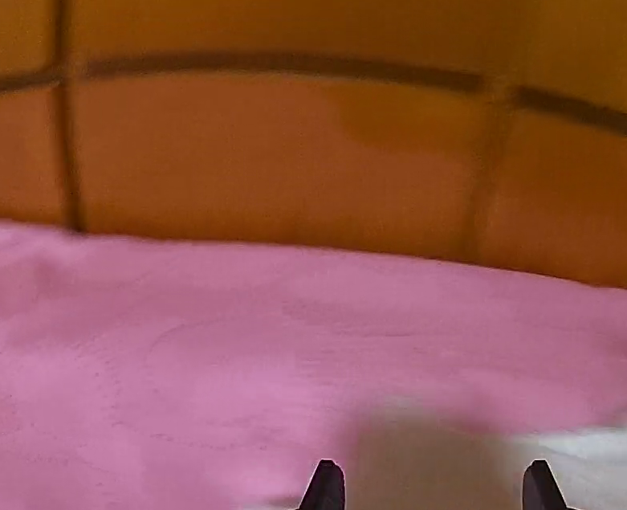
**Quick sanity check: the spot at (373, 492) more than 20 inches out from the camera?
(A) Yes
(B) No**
B

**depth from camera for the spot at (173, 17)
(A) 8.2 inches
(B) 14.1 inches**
B

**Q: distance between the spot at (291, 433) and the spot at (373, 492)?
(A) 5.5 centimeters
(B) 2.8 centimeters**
A

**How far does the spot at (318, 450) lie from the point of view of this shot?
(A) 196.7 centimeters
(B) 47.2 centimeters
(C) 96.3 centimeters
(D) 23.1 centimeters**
D

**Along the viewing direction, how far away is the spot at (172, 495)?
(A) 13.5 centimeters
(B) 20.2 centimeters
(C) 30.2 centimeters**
B

